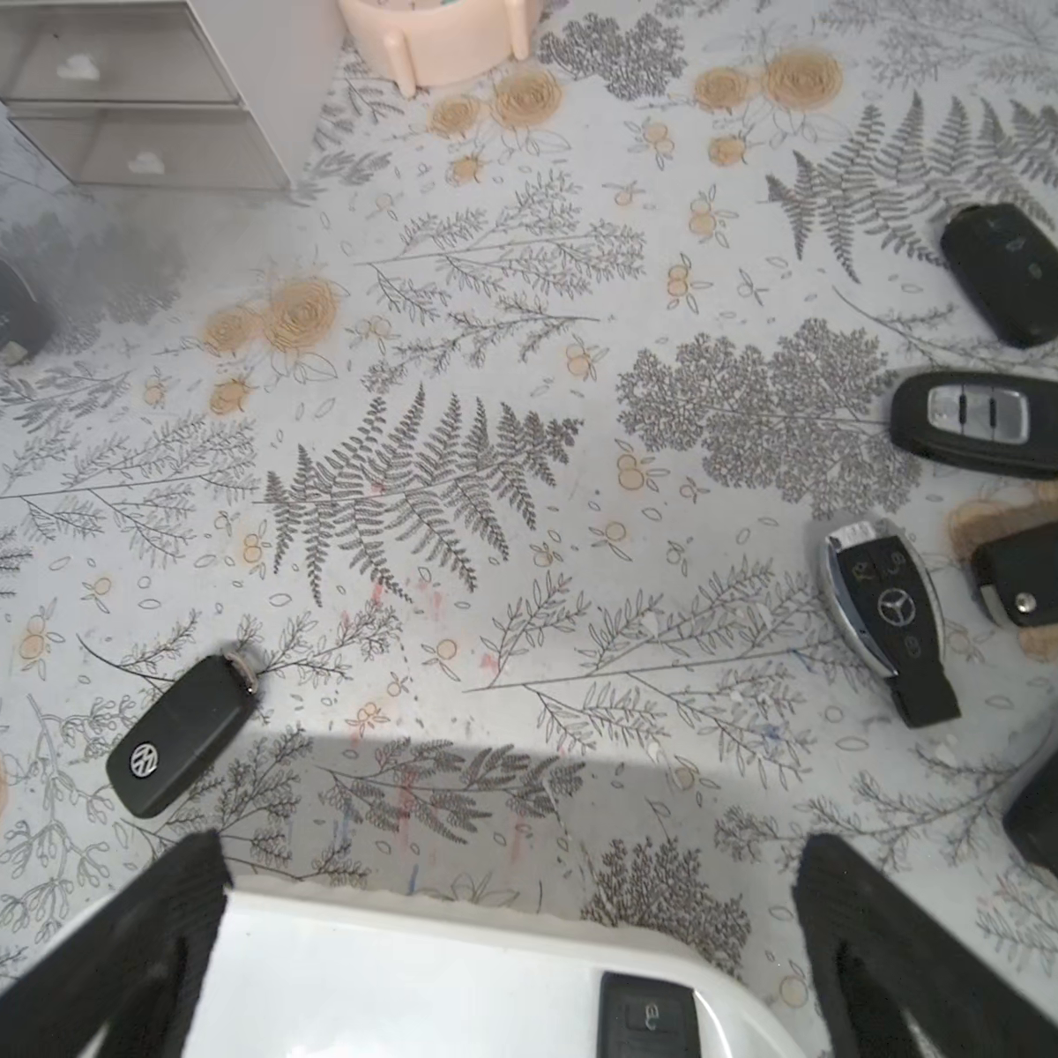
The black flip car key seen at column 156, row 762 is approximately 3.4 centimetres in width.
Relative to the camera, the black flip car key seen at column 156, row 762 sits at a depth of 24.7 centimetres.
